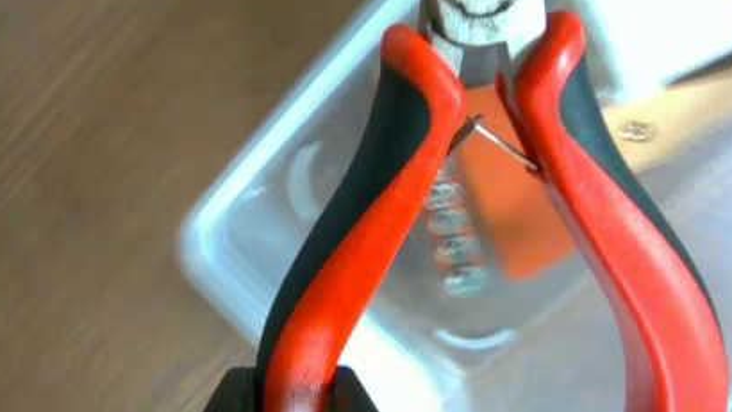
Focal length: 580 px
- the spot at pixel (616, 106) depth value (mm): 262
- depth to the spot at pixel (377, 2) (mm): 278
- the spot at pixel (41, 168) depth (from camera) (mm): 288
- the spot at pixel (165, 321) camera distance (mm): 310
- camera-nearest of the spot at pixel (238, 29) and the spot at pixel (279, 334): spot at pixel (279, 334)
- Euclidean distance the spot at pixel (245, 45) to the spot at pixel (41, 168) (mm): 127
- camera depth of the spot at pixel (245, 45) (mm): 279
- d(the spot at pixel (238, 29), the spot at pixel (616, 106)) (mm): 176
